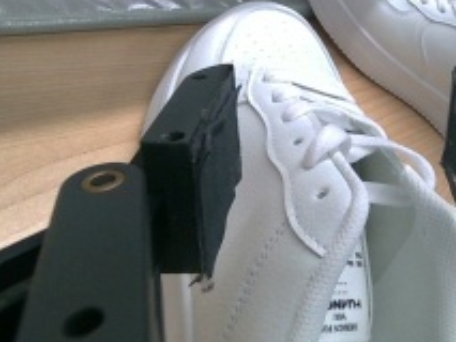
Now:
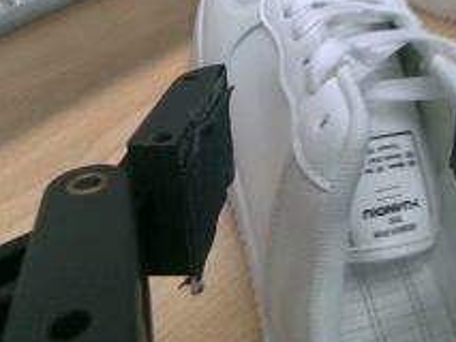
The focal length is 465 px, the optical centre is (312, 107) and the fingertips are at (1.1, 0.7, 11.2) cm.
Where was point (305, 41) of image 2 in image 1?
[295, 125]
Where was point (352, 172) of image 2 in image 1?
[351, 241]
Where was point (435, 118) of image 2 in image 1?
[387, 224]
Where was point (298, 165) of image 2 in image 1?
[291, 230]
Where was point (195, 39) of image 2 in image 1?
[155, 103]
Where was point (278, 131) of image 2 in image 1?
[263, 200]
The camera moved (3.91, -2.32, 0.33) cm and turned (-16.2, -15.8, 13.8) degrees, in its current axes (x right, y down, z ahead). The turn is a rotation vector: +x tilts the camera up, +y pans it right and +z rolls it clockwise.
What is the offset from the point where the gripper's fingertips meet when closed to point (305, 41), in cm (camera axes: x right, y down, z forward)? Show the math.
In image 1: (295, 125)
Lens distortion: small
Without the rotation = (295, 125) rotated by (16.2, 15.8, -13.8) degrees = (415, -22)
Disparity in x = 415 − 305 = 110 px
Pixels from centre = 415 − 312 = 103 px
Depth = (focal length × move right − pixels from centre × move ahead) ÷ disparity = (465 × 3.91 − 103 × 0.33) ÷ 110 = (1818.15 − 33.99) ÷ 110 = 1784.16 ÷ 110 = 16.2 cm
Right of the camera = (x − centre x) × depth ÷ focal length = (305 − 312) × 16.2 ÷ 465 = -0.2 cm
Down from the camera = (y − centre y) × depth ÷ focal length = (41 − 107) × 16.2 ÷ 465 = -2.3 cm
From the fingertips = (right, down, depth) − fingertips = (-0.2, -2.3, 16.2) − (1.1, 0.7, 11.2) = (-1.3, -3.0, 5.0) cm
Between the fingers? no
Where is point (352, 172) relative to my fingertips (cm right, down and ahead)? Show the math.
In image 1: (351, 241)
Lens distortion: small
Without the rotation = (351, 241) rotated by (16.2, 15.8, -13.8) degrees = (499, 82)
Disparity in x = 499 − 352 = 147 px
Pixels from centre = 499 − 312 = 187 px
Depth = (focal length × move right − pixels from centre × move ahead) ÷ disparity = (465 × 3.91 − 187 × 0.33) ÷ 147 = (1818.15 − 61.71) ÷ 147 = 1756.44 ÷ 147 = 11.9 cm
Right of the camera = (x − centre x) × depth ÷ focal length = (352 − 312) × 11.9 ÷ 465 = 1.0 cm
Down from the camera = (y − centre y) × depth ÷ focal length = (172 − 107) × 11.9 ÷ 465 = 1.7 cm
From the fingertips = (right, down, depth) − fingertips = (1.0, 1.7, 11.9) − (1.1, 0.7, 11.2) = (-0.1, 1.0, 0.7) cm
Between the fingers? maybe
